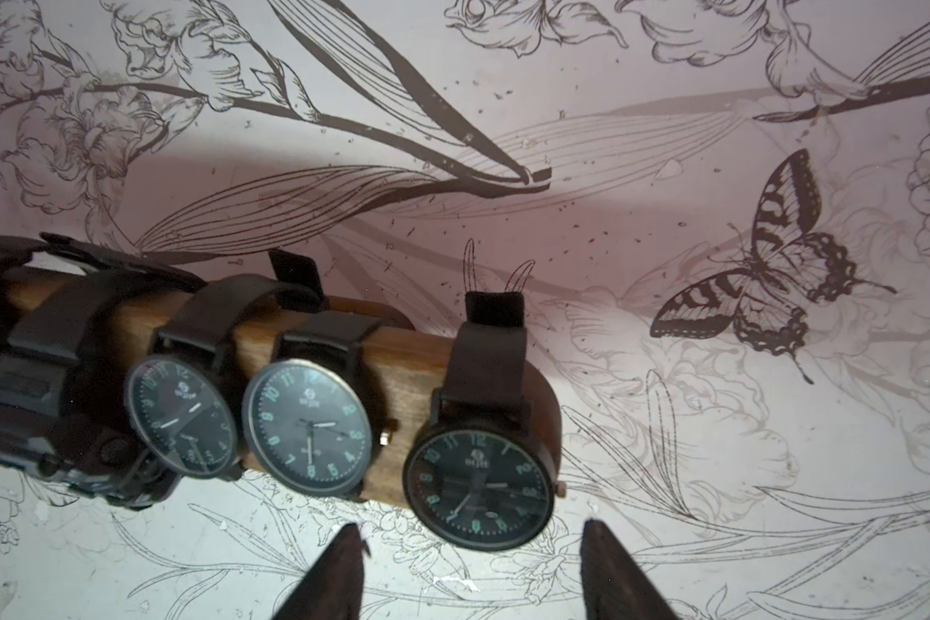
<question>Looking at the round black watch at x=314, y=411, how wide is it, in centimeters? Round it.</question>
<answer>4 cm.</answer>
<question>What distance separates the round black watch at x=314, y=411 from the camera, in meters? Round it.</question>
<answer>0.11 m.</answer>
